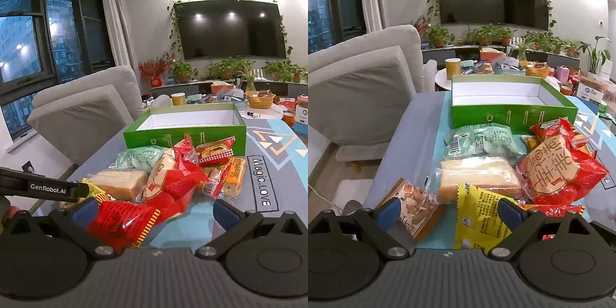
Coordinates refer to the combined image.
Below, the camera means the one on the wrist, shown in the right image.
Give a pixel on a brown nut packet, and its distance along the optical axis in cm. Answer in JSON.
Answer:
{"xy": [412, 211], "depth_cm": 21.9}

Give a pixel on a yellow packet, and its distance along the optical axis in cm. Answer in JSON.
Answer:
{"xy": [479, 218], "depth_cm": 17.3}

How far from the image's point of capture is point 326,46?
1.05m

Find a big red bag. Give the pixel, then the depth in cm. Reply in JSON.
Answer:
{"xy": [555, 170], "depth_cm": 19.8}

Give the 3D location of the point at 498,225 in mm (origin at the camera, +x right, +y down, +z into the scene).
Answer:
(37, 69, 161)

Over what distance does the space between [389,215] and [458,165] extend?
15.8cm

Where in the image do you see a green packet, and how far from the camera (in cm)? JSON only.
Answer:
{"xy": [479, 142], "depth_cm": 28.6}

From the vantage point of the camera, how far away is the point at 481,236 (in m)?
0.17

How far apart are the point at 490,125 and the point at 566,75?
254.7 cm

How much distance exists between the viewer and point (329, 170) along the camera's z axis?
0.99 m

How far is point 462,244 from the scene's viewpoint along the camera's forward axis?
177mm

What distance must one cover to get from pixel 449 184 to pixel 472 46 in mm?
2395

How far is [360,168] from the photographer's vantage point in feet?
3.25

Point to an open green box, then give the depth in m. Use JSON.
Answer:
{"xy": [512, 116], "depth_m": 0.335}

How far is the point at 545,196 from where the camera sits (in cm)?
20.4

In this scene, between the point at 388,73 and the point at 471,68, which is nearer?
the point at 388,73

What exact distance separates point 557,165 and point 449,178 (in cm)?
14.1

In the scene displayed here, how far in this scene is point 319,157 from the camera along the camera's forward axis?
985 millimetres

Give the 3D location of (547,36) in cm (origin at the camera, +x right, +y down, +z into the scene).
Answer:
(132.3, -176.9, 201.0)

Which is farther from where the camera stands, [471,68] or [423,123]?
[471,68]

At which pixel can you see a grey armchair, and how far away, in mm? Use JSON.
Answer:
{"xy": [353, 95], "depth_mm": 504}

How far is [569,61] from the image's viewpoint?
2.12 meters

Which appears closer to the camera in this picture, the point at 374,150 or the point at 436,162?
the point at 436,162
